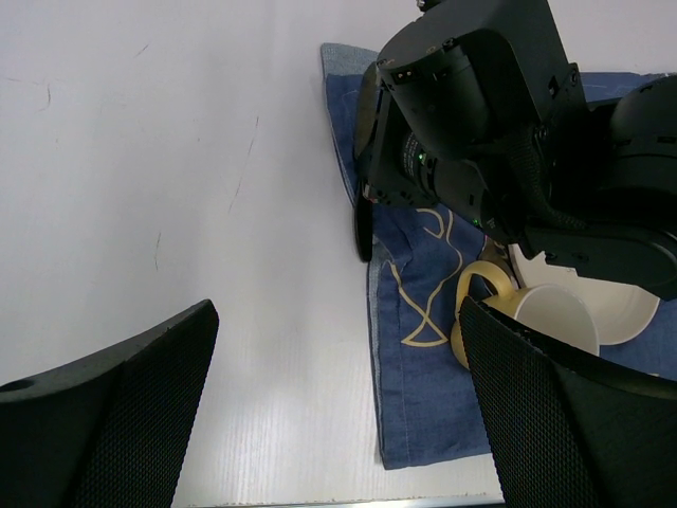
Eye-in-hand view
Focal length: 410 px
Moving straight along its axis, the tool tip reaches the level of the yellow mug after 0.094m.
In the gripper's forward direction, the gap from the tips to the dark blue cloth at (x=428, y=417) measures 0.037m.
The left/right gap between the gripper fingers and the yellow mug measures 0.165m to the right.
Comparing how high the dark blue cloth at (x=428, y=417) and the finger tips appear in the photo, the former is lower.
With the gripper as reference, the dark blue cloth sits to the right.
